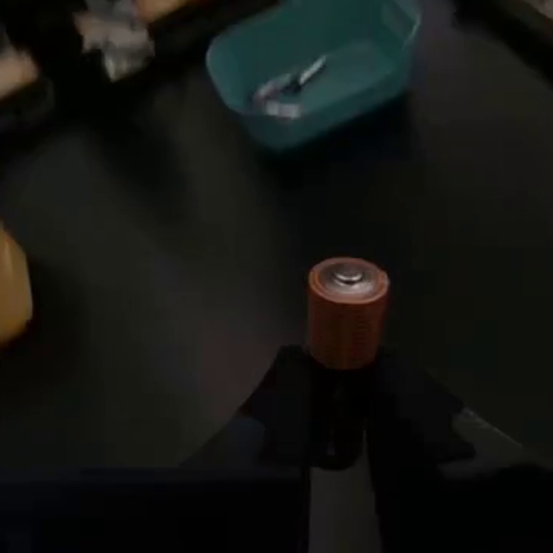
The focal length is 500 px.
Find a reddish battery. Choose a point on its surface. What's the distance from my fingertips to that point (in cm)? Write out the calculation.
Where the fingertips would meet: pixel (328, 364), depth ≈ 10.9 cm
Reddish battery: pixel (346, 281), depth ≈ 8.8 cm
Ahead = object depth − fingertip depth = 8.8 − 10.9 = -2.1 cm
Right of the fingertips ≈ 0.1 cm
Down from the fingertips ≈ -1.8 cm
Straight-line distance = √(ahead² + right² + down²) = √((-2.1)² + 0.1² + (-1.8)²) = 2.8 cm
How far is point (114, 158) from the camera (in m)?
0.46
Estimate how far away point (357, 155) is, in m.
0.40
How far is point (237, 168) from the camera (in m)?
0.42
